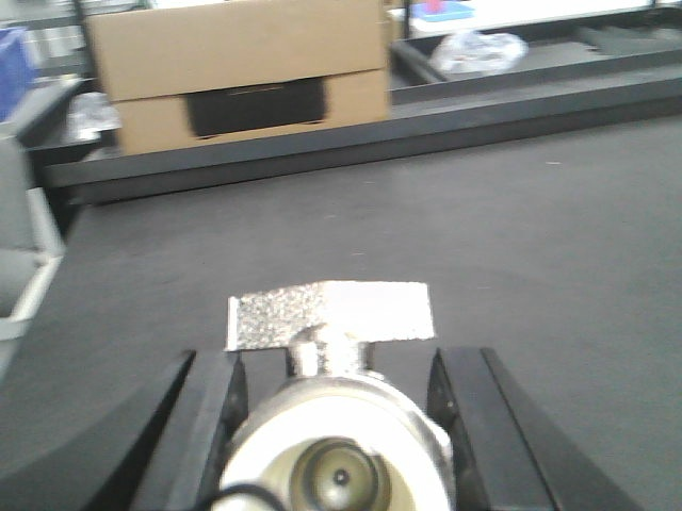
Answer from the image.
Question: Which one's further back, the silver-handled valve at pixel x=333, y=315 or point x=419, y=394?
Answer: point x=419, y=394

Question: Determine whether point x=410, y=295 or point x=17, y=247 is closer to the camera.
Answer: point x=410, y=295

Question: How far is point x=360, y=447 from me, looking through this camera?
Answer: 0.09 m

